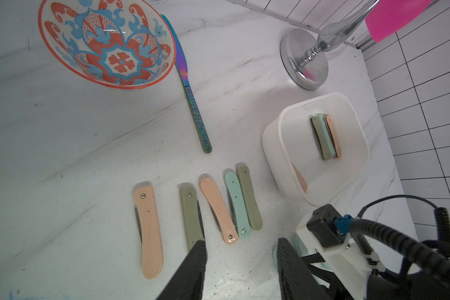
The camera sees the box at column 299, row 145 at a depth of 36.7 centimetres.
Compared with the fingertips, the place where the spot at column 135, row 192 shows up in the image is higher.
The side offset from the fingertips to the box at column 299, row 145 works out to 14.0 centimetres right.
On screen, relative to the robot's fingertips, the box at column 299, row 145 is higher.
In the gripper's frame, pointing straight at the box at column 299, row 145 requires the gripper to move down.
